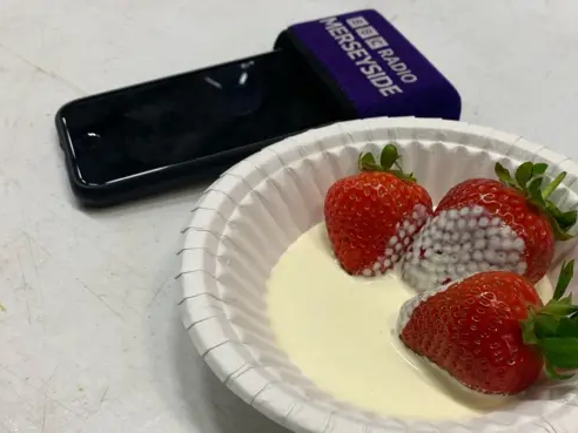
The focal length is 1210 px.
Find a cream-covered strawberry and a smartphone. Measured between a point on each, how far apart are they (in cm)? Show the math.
Cream-covered strawberry: at (490, 229), depth ≈ 34.8 cm
Smartphone: at (189, 124), depth ≈ 43.4 cm
Offset in the image plane ≈ 10.3 cm
Depth offset = 43.4 - 34.8 = 8.6 cm
Total distance = sqrt(offset in the image plane^2 + depth offset^2) = sqrt(10.3^2 + 8.6^2) = 13.4 cm
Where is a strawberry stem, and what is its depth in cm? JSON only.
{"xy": [564, 330], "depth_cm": 31.4}
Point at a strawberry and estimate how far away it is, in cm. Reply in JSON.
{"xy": [502, 330], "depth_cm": 31.8}
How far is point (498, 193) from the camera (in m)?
0.35
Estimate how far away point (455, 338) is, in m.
0.33
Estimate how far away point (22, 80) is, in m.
0.48
